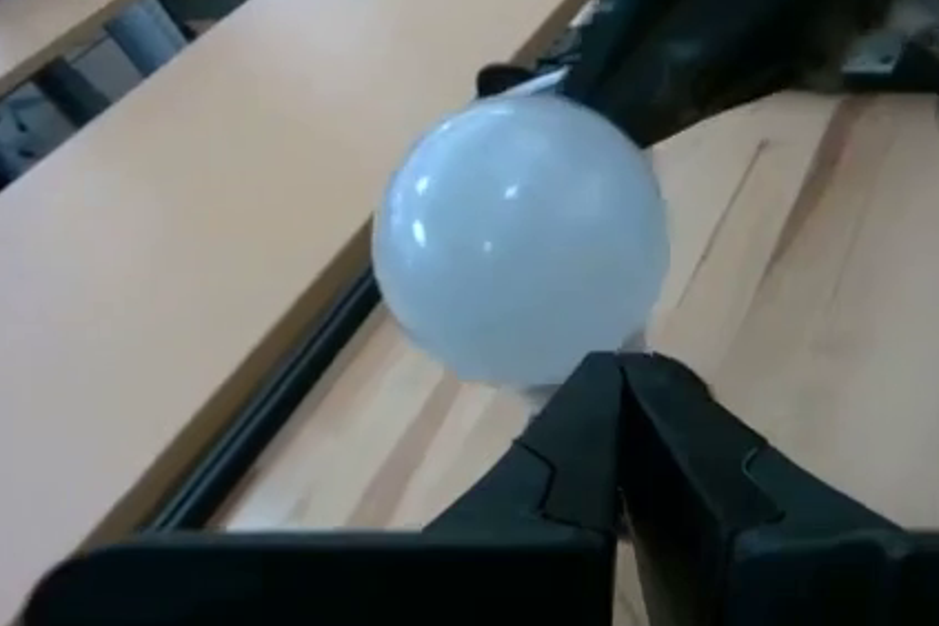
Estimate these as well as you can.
Query: Would a ruler show the bulb as wider than 3 cm? Return a boolean.
Result: true
Query: Quick one: depth of the bulb? Tell me briefly.
Result: 12.0 cm.
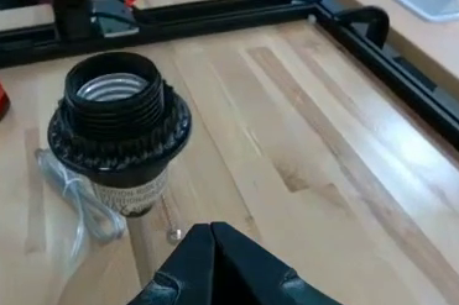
Query: Would a ruler show the black socket as wider than 2 cm? Return a boolean.
Result: true
Query: Quick one: depth of the black socket? Tell me briefly.
Result: 13.3 cm.
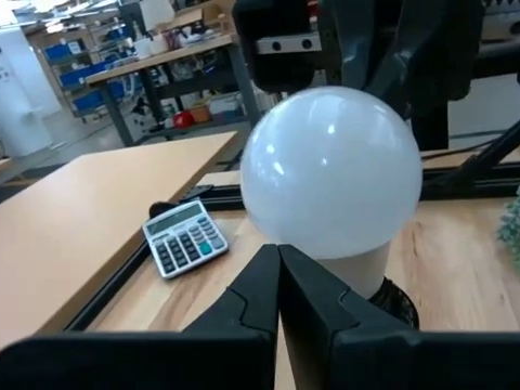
Query: Would a ruler show the calculator as wider than 30 cm? Return a boolean.
Result: false
Query: Quick one: depth of the calculator? Tell me briefly.
Result: 62.1 cm.
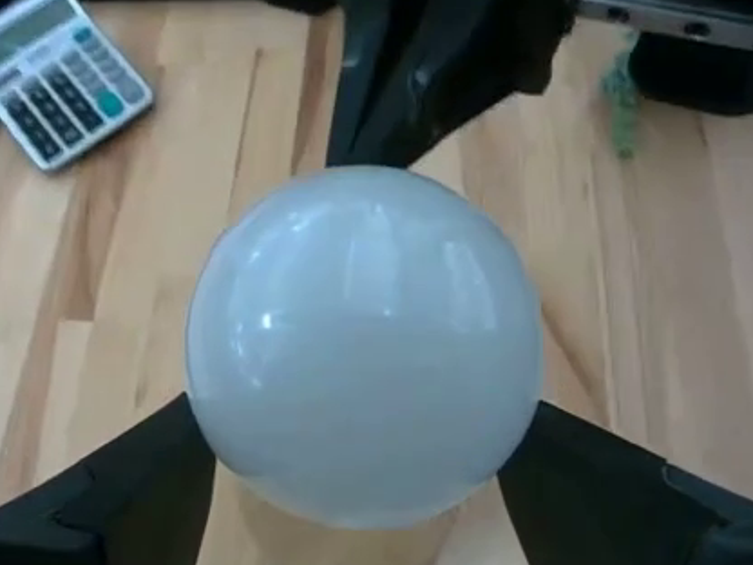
Query: Would a ruler show the white lightbulb as wider than 7.8 cm? Return a boolean.
Result: false
Query: Quick one: depth of the white lightbulb? Tell me briefly.
Result: 8.2 cm.
